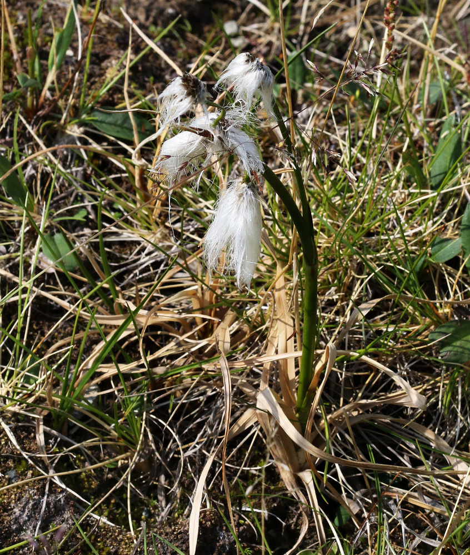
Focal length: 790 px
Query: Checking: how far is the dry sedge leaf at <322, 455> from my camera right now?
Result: Looks like 12.9in.
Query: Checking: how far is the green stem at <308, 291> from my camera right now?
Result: Looks like 11.9in.
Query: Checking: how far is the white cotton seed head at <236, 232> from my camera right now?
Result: Looks like 10.6in.
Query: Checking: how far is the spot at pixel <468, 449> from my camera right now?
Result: Looks like 14.7in.
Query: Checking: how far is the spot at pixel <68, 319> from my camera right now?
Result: Looks like 16.3in.
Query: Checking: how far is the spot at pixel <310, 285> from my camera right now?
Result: Looks like 11.8in.
